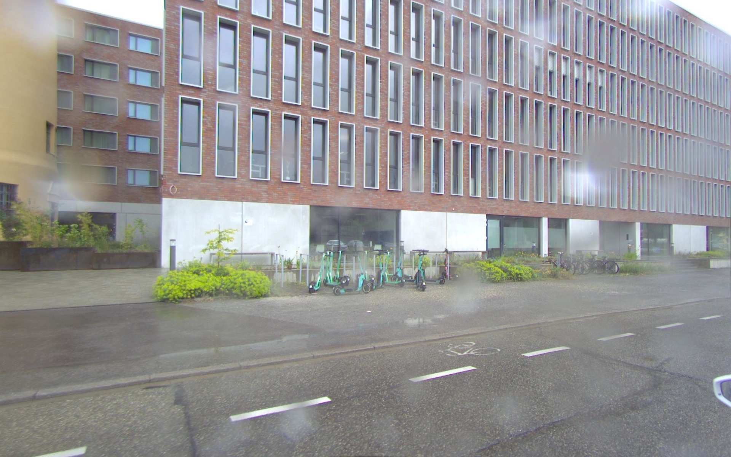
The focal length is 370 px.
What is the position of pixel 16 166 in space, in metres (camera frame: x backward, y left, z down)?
(-20.47, 19.24, -3.38)

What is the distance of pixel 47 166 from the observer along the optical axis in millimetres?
22430

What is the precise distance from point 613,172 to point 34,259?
111ft

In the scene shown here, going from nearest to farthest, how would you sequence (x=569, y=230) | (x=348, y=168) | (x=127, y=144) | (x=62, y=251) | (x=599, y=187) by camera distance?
(x=62, y=251)
(x=348, y=168)
(x=569, y=230)
(x=599, y=187)
(x=127, y=144)

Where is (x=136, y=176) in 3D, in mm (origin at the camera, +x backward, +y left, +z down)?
(-34769, 21488, -4832)

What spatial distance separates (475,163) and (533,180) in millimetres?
4925

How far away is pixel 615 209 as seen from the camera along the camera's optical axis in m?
28.2

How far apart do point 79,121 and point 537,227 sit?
125 feet

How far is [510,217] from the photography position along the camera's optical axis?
2662cm

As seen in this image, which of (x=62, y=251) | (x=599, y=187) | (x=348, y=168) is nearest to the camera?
(x=62, y=251)

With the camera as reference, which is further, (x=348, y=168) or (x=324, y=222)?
(x=324, y=222)

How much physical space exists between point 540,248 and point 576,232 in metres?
3.76

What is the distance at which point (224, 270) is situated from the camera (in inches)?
439

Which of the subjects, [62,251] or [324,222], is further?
[324,222]

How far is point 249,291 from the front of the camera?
31.9 ft

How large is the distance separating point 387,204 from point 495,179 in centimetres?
762

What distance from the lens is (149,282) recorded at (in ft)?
32.6

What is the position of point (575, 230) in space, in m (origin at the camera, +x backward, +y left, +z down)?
(-25.95, -14.38, -0.03)

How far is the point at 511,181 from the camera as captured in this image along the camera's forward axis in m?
23.0

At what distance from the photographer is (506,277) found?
48.8 ft

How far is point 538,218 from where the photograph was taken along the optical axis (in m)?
24.4

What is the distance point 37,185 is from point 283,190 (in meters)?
16.3
